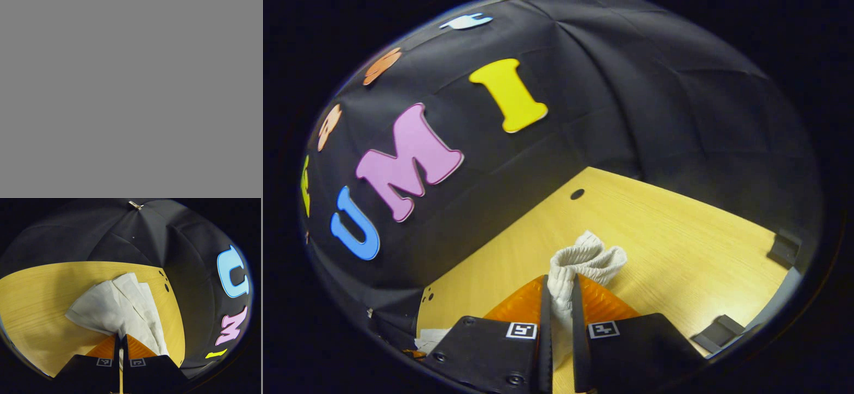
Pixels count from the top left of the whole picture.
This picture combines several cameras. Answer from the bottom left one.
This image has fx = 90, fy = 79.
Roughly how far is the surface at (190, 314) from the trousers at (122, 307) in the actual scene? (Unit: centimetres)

59.1 cm

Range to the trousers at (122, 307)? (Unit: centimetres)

16.5 cm

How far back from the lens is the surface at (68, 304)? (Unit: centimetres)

10.4 cm

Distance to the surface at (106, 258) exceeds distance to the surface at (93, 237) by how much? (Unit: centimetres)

20.2 cm

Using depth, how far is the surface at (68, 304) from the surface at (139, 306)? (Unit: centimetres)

14.9 cm

